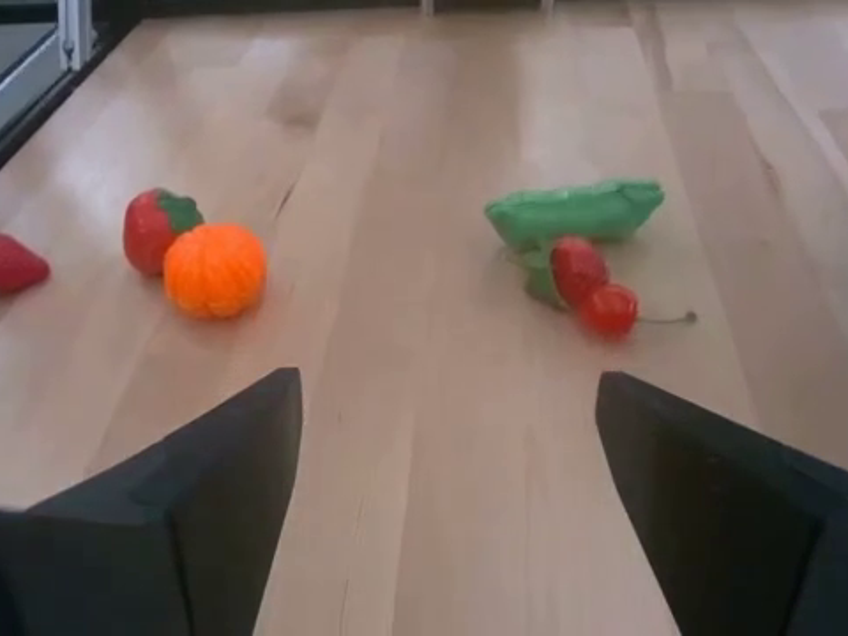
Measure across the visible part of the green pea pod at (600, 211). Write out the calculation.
Real span ~ 9.0 cm
Edges: (493, 225), (659, 204)
Span in the image = sqrt((659 - 493)**2 + (225 - 204)**2) = 167 px
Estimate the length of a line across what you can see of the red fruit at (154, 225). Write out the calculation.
Real span ~ 4.6 cm
Edges: (127, 259), (179, 196)
Span in the image = sqrt((179 - 127)**2 + (259 - 196)**2) = 82 px
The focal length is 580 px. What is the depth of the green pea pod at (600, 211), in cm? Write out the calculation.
Depth = focal length * real span / span in the image = 580 * 9.0 / 167 = 31.3 cm
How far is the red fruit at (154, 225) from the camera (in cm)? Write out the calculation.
Depth = focal length * real span / span in the image = 580 * 4.6 / 82 = 32.5 cm
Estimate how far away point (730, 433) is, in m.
0.08
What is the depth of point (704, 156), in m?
0.36
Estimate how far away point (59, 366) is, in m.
0.29
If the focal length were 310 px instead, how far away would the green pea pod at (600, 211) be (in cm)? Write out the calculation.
Depth = focal length * real span / span in the image = 310 * 9.0 / 167 = 16.7 cm
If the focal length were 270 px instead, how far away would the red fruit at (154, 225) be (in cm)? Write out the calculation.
Depth = focal length * real span / span in the image = 270 * 4.6 / 82 = 15.1 cm
